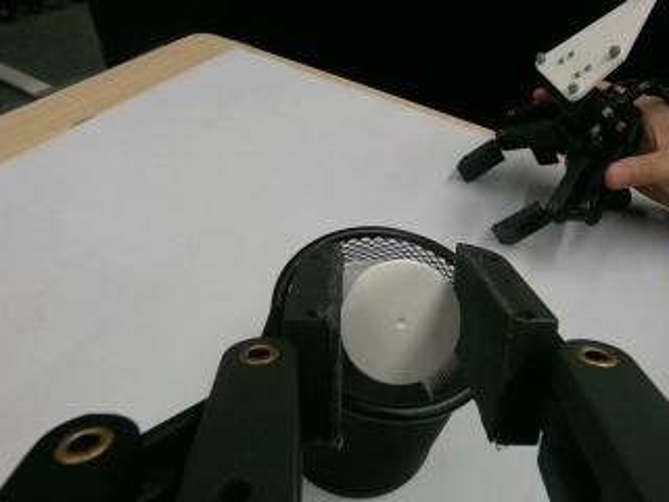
Input: what depth is the white round-ended cylinder located at (398, 321) at
Measure in centimetres.
Output: 9.4 cm
Input: how far is the white round-ended cylinder located at (398, 321) from pixel (159, 118) in real life
Measure in centimetres.
Output: 41.1 cm
Input: From where the camera stands, is pixel (661, 78) or pixel (24, 396) closer?
Output: pixel (24, 396)
Input: As seen in the photo, which lies farther from the camera: pixel (488, 189) or pixel (567, 195)?
Output: pixel (488, 189)
